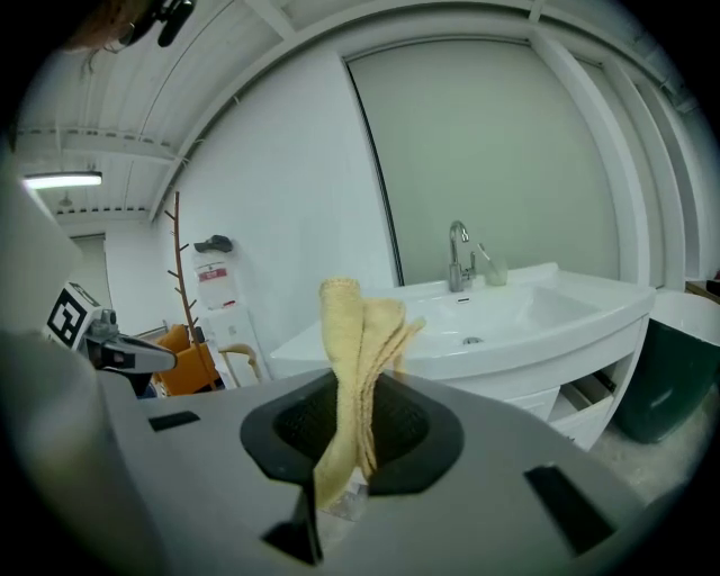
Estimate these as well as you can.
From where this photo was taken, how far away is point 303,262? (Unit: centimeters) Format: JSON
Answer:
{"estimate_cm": 89.3}
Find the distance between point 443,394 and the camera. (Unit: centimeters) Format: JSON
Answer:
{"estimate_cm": 6.6}
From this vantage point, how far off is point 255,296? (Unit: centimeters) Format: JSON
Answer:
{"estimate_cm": 107.5}
